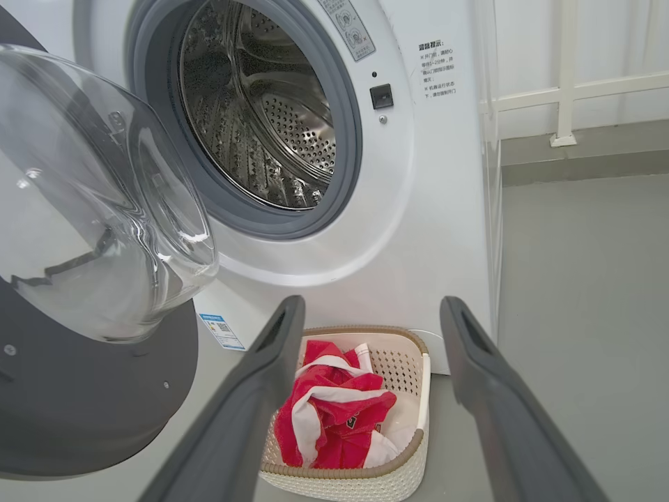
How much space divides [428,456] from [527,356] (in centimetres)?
24.9

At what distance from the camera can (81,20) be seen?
452 millimetres

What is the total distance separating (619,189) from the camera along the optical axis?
91.6 cm

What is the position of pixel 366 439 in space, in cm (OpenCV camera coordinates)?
(4.4, 26.6, 46.0)

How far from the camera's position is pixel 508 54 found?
1.072 meters

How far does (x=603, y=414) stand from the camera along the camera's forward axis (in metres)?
0.444

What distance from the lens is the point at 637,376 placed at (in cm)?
47.2

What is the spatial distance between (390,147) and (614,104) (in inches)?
45.29

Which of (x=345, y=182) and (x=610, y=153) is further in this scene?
(x=610, y=153)

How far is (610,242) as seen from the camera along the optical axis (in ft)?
2.437

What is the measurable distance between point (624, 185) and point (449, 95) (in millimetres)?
942

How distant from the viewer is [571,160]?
1.002 m

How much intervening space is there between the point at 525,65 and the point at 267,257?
105.6 cm

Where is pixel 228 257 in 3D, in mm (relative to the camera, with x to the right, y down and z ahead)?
(-183, 13, 611)

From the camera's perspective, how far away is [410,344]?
0.509 metres

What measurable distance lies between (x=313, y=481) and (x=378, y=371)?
22.2cm

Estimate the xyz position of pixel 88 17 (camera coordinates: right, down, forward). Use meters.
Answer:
(-0.302, -0.287, 0.451)

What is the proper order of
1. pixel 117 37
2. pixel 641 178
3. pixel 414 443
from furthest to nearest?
pixel 641 178 → pixel 117 37 → pixel 414 443

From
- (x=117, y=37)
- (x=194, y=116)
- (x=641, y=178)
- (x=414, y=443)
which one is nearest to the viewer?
(x=414, y=443)

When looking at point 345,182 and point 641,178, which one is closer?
point 345,182

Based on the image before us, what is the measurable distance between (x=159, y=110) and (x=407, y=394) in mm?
584

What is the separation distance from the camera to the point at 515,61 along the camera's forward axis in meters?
1.081

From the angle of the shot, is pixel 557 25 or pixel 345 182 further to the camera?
pixel 557 25
